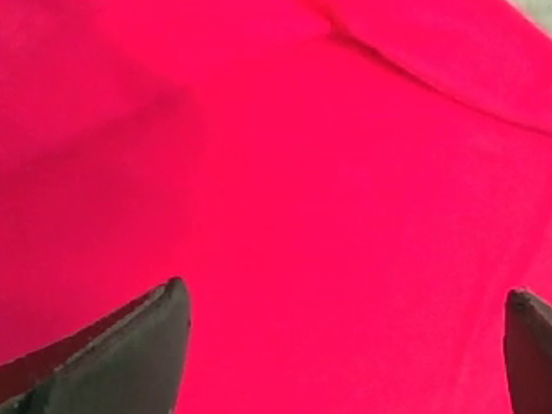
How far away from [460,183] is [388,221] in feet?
0.28

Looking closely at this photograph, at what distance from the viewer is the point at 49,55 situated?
0.24 m

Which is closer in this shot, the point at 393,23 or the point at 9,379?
the point at 9,379

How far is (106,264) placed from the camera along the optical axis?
0.26m

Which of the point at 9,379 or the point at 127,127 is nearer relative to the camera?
the point at 9,379

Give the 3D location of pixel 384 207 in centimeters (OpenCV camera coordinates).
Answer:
(6.4, 0.1, 39.4)

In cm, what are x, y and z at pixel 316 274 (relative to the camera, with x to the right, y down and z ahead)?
(2.2, 3.5, 35.5)

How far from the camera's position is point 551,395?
0.10 m

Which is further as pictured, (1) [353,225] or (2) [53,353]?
(1) [353,225]

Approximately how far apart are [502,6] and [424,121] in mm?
121

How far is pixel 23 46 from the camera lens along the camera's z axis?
234mm

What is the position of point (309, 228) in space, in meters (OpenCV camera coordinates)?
(0.017, 0.011, 0.345)

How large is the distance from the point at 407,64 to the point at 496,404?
29.7 centimetres

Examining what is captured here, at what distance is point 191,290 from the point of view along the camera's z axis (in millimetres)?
296

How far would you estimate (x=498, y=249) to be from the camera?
508 mm

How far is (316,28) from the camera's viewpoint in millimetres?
329

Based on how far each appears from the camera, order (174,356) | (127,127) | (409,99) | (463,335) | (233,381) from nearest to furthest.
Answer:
1. (174,356)
2. (127,127)
3. (233,381)
4. (409,99)
5. (463,335)

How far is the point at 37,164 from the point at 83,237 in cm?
3.1

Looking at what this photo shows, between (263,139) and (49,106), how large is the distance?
100 mm

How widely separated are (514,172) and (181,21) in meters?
0.33

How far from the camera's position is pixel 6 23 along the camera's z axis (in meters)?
0.23

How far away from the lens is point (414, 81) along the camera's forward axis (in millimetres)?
404

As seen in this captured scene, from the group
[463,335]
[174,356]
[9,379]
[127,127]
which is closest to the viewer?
[9,379]
